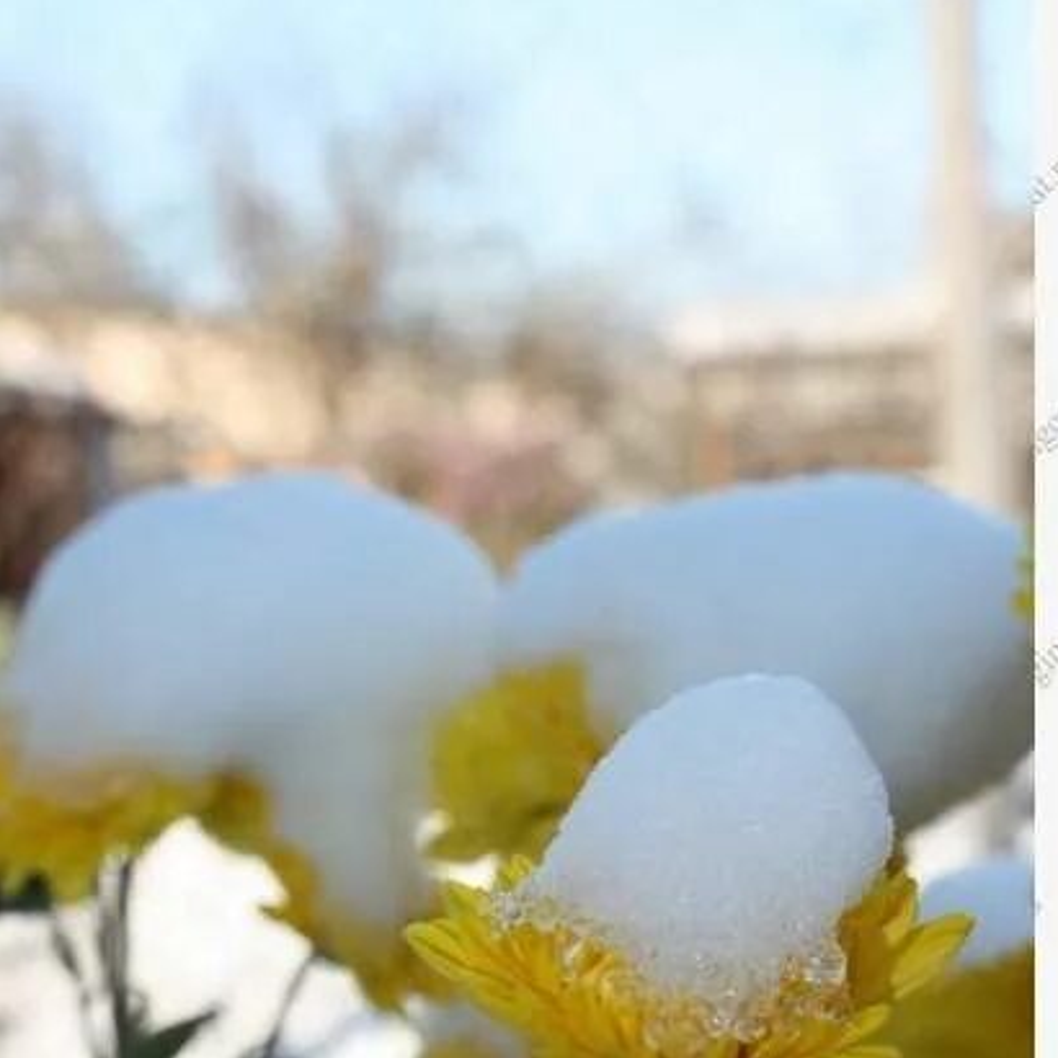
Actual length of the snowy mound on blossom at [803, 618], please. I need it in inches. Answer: approx. 2.5in
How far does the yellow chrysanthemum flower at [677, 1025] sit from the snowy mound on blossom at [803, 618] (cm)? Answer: approx. 10.2cm
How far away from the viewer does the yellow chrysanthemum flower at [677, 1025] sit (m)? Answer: approx. 0.311m
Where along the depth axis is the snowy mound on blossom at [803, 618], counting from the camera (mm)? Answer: approx. 402mm
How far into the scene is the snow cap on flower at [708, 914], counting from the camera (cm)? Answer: approx. 31.4cm
